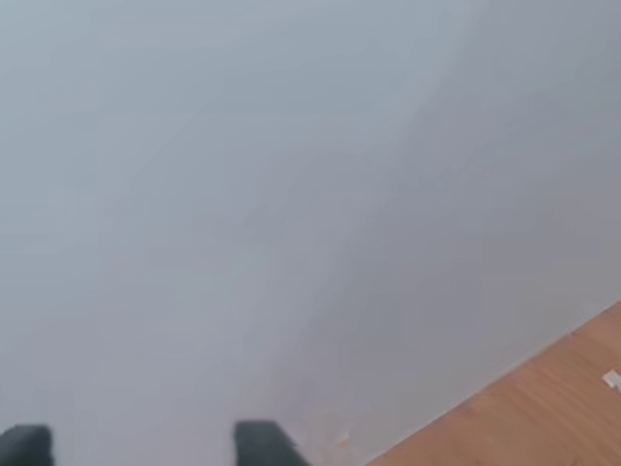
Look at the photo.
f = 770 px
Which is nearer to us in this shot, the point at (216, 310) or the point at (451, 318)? the point at (216, 310)
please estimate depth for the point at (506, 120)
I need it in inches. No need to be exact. 22 inches
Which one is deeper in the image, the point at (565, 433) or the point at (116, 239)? the point at (565, 433)
